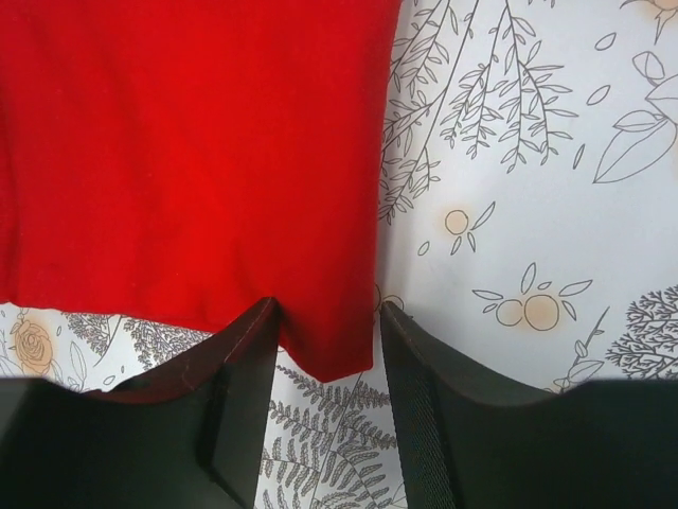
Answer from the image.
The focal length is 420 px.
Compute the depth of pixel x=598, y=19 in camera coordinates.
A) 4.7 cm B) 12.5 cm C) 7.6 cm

B

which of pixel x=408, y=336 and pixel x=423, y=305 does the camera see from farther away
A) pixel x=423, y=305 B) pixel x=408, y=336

A

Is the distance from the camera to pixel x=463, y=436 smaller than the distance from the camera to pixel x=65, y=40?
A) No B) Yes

B

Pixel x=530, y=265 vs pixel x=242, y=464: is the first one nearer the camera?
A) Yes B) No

B

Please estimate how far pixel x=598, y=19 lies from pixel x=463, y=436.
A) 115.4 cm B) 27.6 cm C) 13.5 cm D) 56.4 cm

C

